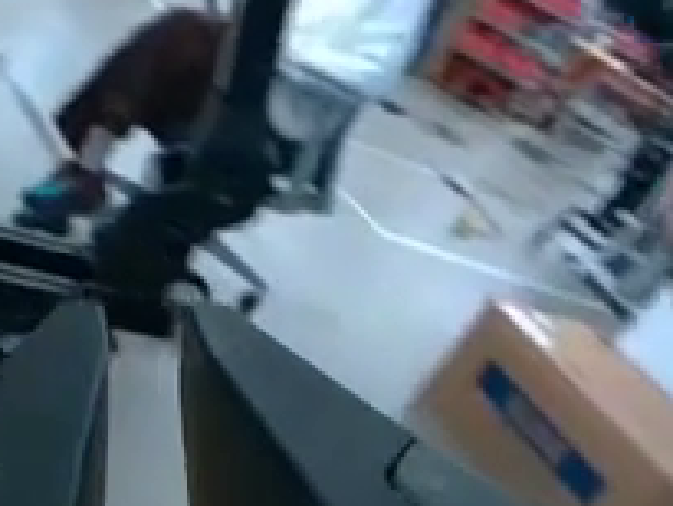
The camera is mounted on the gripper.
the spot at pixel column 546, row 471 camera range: 3.190 meters
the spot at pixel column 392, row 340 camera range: 3.740 meters
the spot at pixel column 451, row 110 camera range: 6.165 meters
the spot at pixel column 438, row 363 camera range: 3.579 meters
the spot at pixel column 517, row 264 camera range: 5.271 meters
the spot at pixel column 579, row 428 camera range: 3.151 meters
